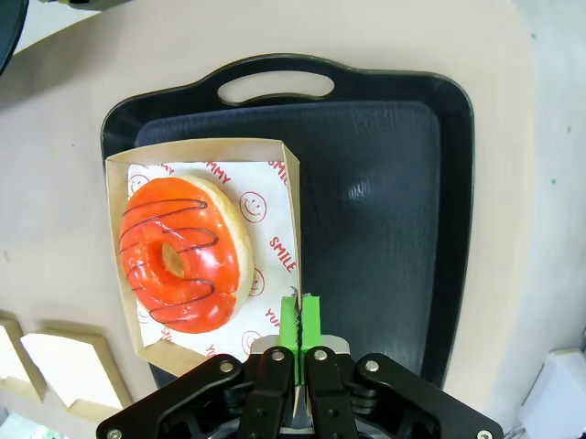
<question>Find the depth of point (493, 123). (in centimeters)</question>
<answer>23.3</answer>
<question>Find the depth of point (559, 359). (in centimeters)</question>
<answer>121.1</answer>
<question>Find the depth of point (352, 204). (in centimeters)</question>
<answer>25.8</answer>
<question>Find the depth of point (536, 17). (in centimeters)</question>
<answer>19.9</answer>
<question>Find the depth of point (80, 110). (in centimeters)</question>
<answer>25.3</answer>
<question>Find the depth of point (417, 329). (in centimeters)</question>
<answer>28.6</answer>
